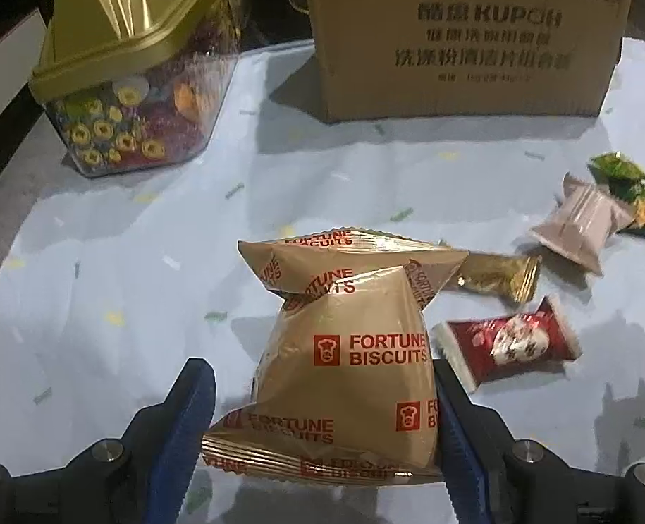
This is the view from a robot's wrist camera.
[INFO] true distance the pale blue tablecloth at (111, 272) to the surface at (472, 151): 251 millimetres.
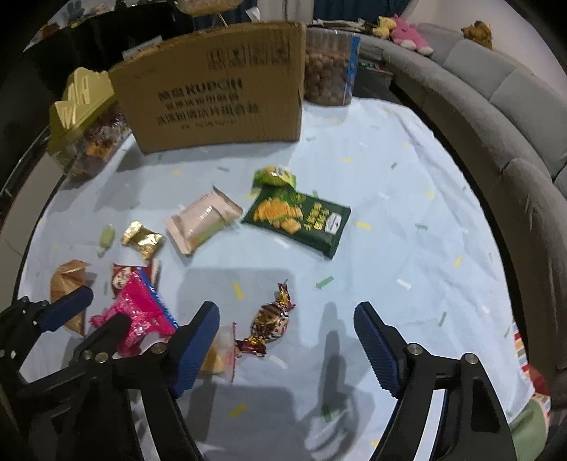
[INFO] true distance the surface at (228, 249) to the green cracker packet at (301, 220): 67 millimetres.
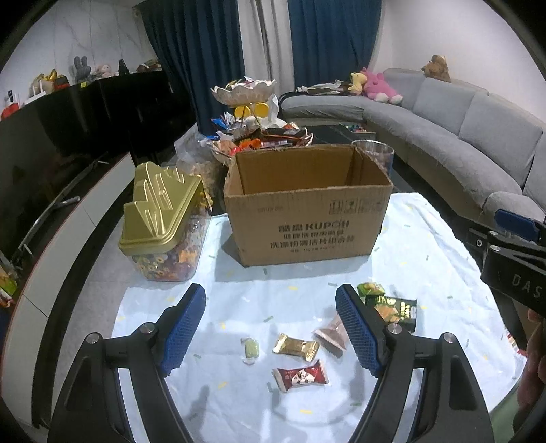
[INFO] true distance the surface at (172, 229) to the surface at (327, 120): 1823 millimetres.
